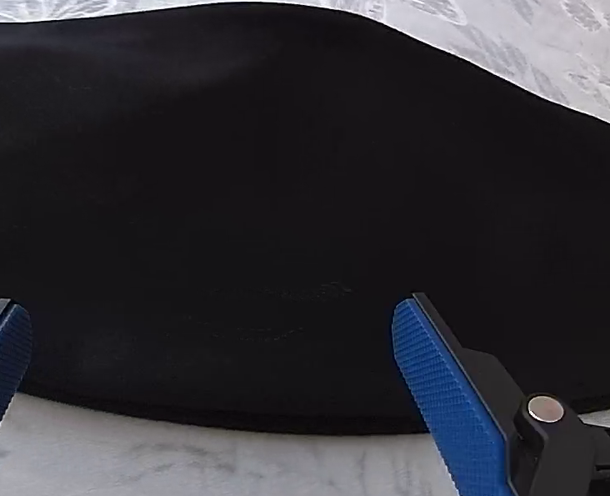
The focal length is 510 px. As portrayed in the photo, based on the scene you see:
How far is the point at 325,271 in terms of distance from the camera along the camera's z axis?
215 mm

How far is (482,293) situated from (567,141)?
143 mm

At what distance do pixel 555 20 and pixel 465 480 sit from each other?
0.474 meters

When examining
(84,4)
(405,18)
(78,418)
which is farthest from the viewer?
(405,18)

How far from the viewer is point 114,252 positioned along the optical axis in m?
0.188

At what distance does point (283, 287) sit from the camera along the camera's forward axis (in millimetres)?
207

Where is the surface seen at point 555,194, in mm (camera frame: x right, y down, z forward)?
(146, -25, 274)

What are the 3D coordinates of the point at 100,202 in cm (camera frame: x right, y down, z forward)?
(-8.1, -1.7, 19.4)

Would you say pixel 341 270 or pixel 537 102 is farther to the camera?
pixel 537 102

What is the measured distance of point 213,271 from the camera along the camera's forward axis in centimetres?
20.0

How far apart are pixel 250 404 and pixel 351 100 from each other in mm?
163

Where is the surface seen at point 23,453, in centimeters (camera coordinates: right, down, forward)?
(-9.8, 8.0, 15.9)

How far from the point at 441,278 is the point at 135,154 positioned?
0.145 m

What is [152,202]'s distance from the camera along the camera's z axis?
20.2 centimetres

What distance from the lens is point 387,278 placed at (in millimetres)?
222

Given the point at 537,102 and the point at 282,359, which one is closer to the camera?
the point at 282,359

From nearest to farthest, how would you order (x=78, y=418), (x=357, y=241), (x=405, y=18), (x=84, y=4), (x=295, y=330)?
(x=78, y=418) → (x=295, y=330) → (x=357, y=241) → (x=84, y=4) → (x=405, y=18)

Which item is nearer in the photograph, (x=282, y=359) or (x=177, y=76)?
(x=282, y=359)

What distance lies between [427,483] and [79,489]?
13.2 cm

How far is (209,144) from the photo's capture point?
0.223m

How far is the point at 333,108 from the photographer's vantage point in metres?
0.259

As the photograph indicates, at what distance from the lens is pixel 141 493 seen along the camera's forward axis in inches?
6.51

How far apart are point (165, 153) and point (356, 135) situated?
0.097m
